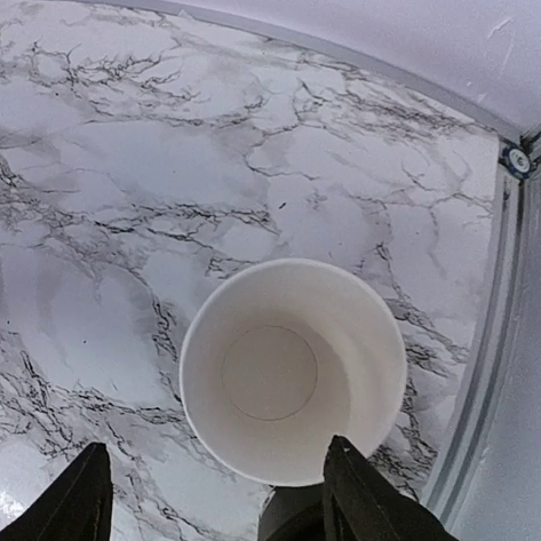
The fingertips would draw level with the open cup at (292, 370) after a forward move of 12 cm.
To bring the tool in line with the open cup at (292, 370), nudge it right.
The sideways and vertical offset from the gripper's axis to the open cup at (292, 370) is 5 cm to the right and 7 cm down.
